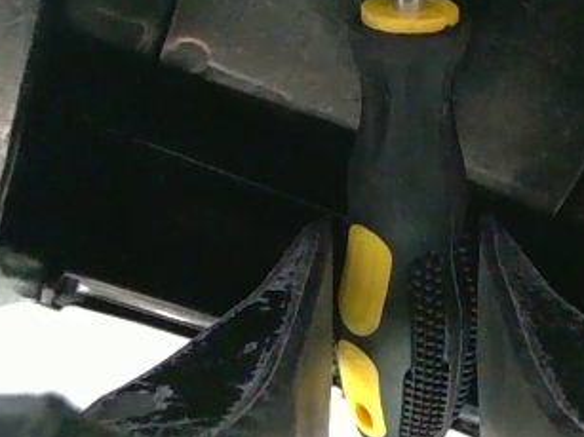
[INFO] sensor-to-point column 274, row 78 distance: 180 mm
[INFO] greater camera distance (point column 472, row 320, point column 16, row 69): point column 472, row 320
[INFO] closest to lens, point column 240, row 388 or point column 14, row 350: point column 240, row 388
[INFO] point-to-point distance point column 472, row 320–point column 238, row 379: 66 mm
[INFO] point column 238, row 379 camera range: 83 mm
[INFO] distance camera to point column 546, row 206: 187 mm
